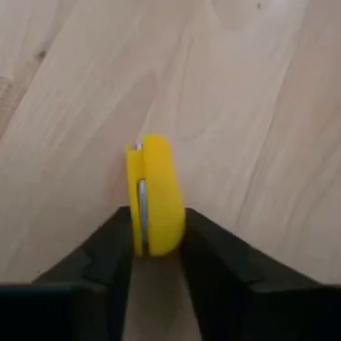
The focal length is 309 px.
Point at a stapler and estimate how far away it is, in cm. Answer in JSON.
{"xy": [155, 193], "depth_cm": 9.8}
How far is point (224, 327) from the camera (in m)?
0.069
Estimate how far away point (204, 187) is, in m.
0.112
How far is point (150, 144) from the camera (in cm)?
10.5
